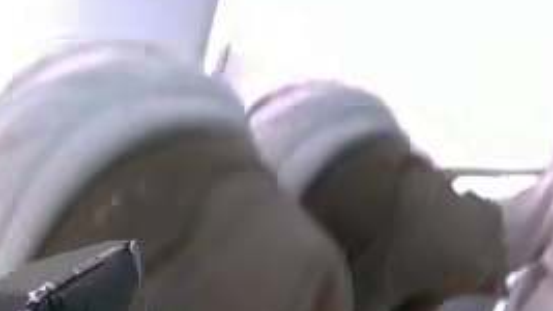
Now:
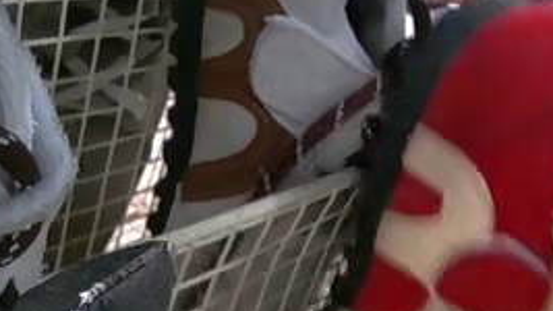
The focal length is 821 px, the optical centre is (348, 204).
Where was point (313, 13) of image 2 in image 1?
out of view
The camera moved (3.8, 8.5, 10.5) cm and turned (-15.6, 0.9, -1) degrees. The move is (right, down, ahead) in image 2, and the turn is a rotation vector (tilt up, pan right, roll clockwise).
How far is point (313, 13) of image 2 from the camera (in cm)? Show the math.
Match in image 1: out of view, so can't triangulate
Depth by eye ≈ 20.0 cm
